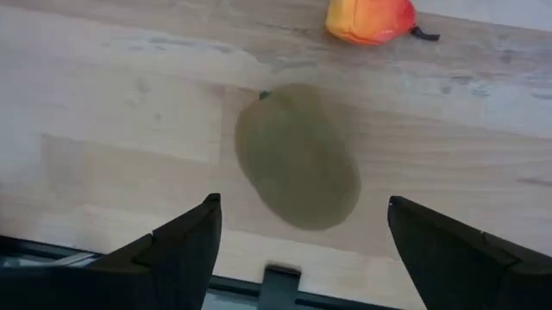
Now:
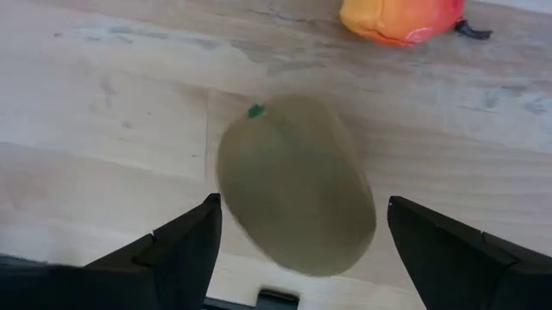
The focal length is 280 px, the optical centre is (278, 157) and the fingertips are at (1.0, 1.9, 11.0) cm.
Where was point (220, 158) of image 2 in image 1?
[238, 132]
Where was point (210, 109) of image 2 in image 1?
[225, 103]
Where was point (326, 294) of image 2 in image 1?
[324, 268]
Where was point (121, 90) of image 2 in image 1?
[153, 89]
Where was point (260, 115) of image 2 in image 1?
[269, 97]
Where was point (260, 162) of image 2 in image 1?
[269, 133]
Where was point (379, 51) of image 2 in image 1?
[357, 51]
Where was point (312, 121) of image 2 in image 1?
[308, 103]
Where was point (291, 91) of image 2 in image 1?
[290, 85]
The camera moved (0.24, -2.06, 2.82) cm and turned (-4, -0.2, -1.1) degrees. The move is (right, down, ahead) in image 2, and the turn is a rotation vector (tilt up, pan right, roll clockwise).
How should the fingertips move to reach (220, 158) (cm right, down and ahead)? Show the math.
Same point in image 1: (238, 132)
Lens distortion: small
With the camera's turn undone = (238, 132) rotated by (4, 0.2, 1.1) degrees = (239, 111)
Disparity in y = 111 - 158 = -47 px
Pixels from centre = 111 - 157 = -46 px
Depth = (focal length * move down - pixels from centre * move ahead) / disparity = (280 * (-2.06) - (-46) * 2.82) / (-47) = (-576.8 - (-129.72)) / (-47) = -447.08 / (-47) = 9.5 cm
Right of the camera = (x - centre x) * depth / focal length = (220 - 278) * 9.5 / 280 = -2.0 cm
Down from the camera = (y - centre y) * depth / focal length = (158 - 157) * 9.5 / 280 = 0.0 cm
Offset = (right, down, depth) - fingertips = (-2.0, 0.0, 9.5) - (1.0, 1.9, 11.0) = (-3.0, -1.9, -1.5) cm
If I closed now, would that point be between the fingertips? no
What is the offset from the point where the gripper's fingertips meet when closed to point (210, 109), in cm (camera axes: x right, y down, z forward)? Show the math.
Same point in image 1: (225, 103)
Lens distortion: small
With the camera's turn undone = (225, 103) rotated by (4, 0.2, 1.1) degrees = (226, 81)
Disparity in y = 81 - 109 = -28 px
Pixels from centre = 81 - 157 = -76 px
Depth = (focal length * move down - pixels from centre * move ahead) / disparity = (280 * (-2.06) - (-76) * 2.82) / (-28) = (-576.8 - (-214.32)) / (-28) = -362.48 / (-28) = 12.9 cm
Right of the camera = (x - centre x) * depth / focal length = (210 - 278) * 12.9 / 280 = -3.1 cm
Down from the camera = (y - centre y) * depth / focal length = (109 - 157) * 12.9 / 280 = -2.2 cm
Offset = (right, down, depth) - fingertips = (-3.1, -2.2, 12.9) - (1.0, 1.9, 11.0) = (-4.1, -4.1, 1.9) cm
If I closed now, would that point be between the fingertips? no
